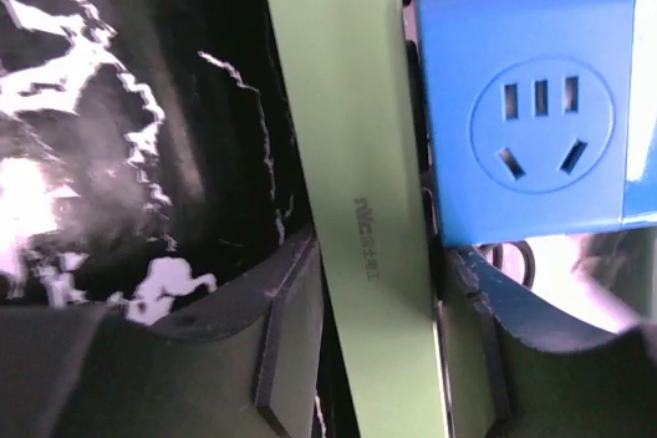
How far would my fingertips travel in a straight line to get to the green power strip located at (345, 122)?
50 millimetres

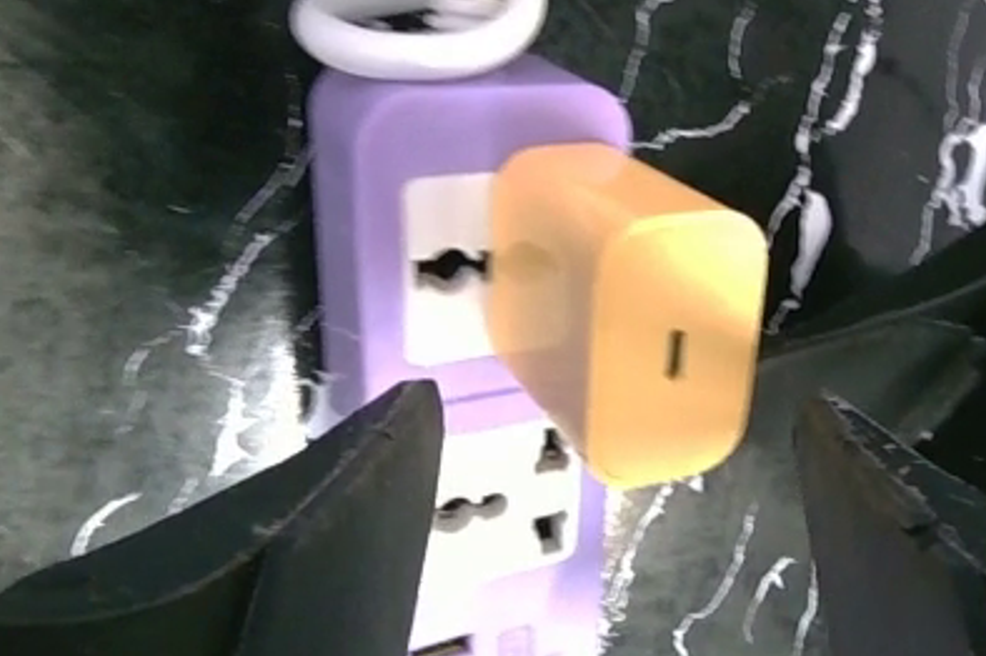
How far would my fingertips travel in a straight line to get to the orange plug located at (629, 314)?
21 millimetres

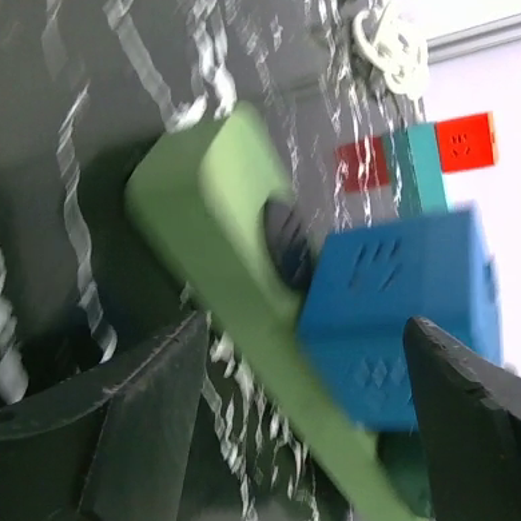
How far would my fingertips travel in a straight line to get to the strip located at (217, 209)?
44 millimetres

